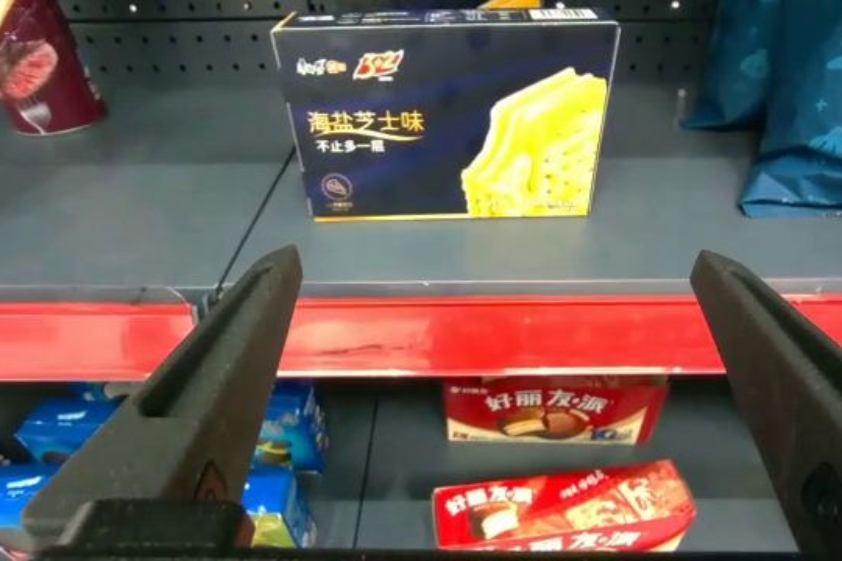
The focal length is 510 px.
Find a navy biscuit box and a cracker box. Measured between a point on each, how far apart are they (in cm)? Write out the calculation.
Navy biscuit box: pixel (446, 100), depth: about 27.0 cm
Cracker box: pixel (619, 508), depth: about 47.6 cm
Gap across the image: about 34.8 cm
Depth gap = 47.6 - 27.0 = 20.6 cm
Distance = sqrt(gap across the image^2 + depth gap^2) = sqrt(34.8^2 + 20.6^2) = 40.4 cm
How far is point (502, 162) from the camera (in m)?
0.286
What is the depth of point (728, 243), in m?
0.276
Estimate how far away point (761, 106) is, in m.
0.351
